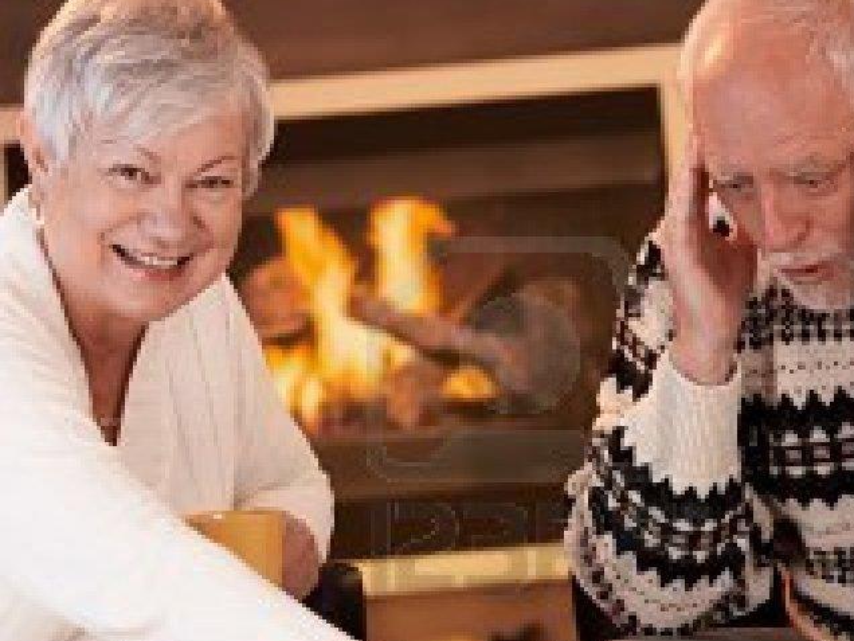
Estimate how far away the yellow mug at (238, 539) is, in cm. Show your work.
Edges: (188, 524), (285, 524)
True size ~ 8.0 cm
Apparent size = 285 - 188 = 97 px
Focal length ~ 3140 px
Depth = focal length * true size / apparent size = 3140 * 8.0 / 97 = 259.0 cm
